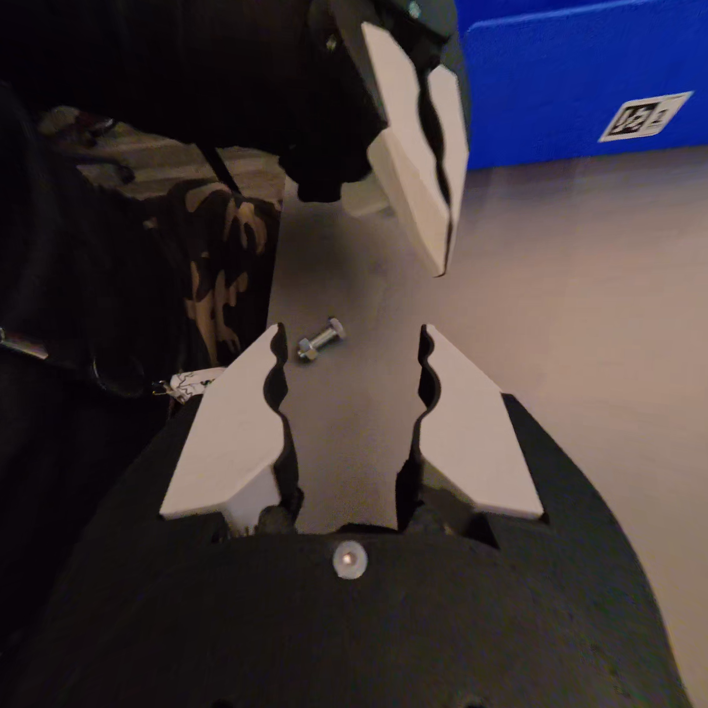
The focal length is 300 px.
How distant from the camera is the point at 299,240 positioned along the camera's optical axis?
26.3 cm

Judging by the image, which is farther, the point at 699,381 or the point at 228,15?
the point at 699,381

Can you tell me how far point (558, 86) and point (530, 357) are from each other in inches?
7.03

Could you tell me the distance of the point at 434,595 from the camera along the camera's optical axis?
45mm

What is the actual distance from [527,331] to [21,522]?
0.973 feet

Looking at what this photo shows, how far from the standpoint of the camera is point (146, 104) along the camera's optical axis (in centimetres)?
21.7

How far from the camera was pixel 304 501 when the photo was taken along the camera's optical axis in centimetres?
19.2

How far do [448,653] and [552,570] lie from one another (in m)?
0.03

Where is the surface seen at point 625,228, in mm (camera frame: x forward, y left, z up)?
(226, -206, 96)

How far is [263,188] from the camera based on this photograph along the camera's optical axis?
4.185 ft

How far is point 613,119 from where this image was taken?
0.22 m

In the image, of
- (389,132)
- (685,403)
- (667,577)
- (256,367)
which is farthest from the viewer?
(685,403)

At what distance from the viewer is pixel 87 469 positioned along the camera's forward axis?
158mm

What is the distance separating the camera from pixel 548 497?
6.3 centimetres

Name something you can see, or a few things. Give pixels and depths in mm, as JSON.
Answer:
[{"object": "blue bin", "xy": [574, 76], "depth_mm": 189}]

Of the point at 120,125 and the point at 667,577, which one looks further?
the point at 120,125

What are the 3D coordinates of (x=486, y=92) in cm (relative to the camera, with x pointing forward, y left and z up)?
(19.9, -8.9, 17.5)

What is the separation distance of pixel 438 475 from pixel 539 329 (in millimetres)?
186
